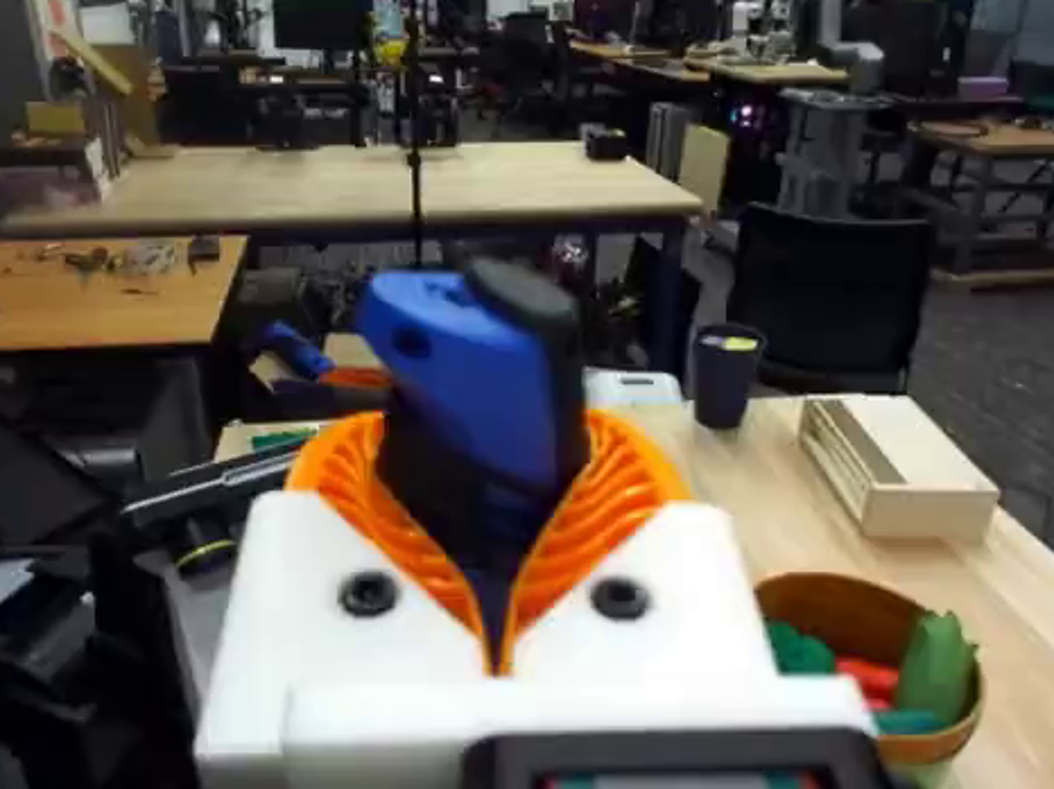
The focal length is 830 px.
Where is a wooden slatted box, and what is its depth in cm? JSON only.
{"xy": [899, 466], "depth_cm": 76.8}
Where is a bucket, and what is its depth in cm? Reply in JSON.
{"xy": [826, 609], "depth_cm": 56.6}
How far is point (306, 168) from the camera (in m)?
2.68
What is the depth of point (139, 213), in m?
2.20
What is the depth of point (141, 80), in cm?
291.8
